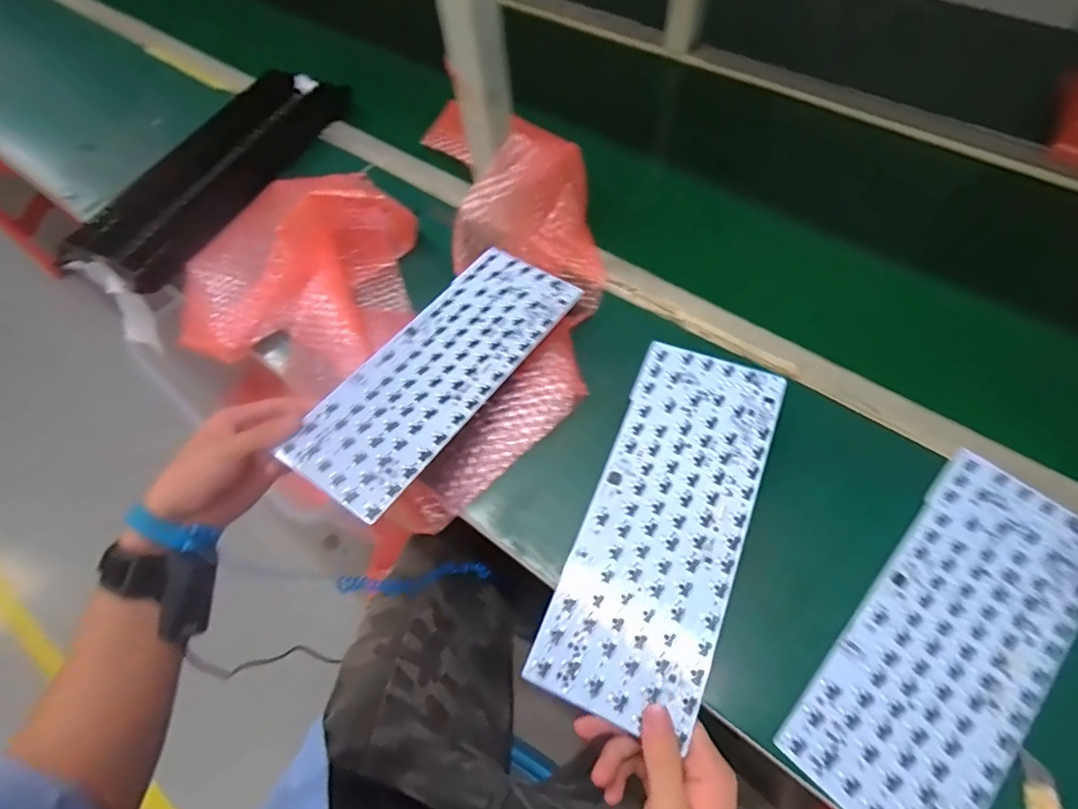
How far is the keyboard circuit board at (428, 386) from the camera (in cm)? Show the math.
Edge pixels: (530, 264), (320, 492)
Real span ≈ 29.1 cm
Apparent span = √((530 - 320)² + (492 - 264)²) = 310 px
Focal length ≈ 520 px
Distance from the camera = focal length · real span / apparent span = 520 · 29.1 / 310 = 48.8 cm
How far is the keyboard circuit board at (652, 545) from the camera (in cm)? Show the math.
Edge pixels: (709, 355), (599, 717)
Real span ≈ 30.8 cm
Apparent span = √((709 - 599)² + (717 - 355)²) = 378 px
Distance from the camera = focal length · real span / apparent span = 520 · 30.8 / 378 = 42.4 cm
